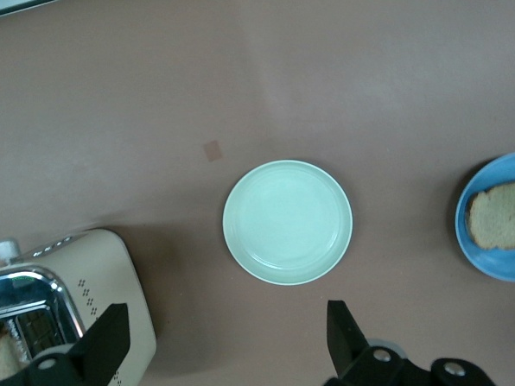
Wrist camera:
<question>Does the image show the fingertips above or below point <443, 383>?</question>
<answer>Above</answer>
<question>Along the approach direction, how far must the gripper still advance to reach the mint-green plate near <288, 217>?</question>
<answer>0.367 m</answer>
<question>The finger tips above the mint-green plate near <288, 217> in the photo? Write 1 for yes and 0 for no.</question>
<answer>0</answer>
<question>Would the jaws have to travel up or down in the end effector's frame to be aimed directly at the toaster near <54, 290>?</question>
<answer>Down</answer>
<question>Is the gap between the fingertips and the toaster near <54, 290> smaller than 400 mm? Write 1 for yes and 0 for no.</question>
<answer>1</answer>
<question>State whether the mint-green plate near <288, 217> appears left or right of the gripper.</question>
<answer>Right</answer>
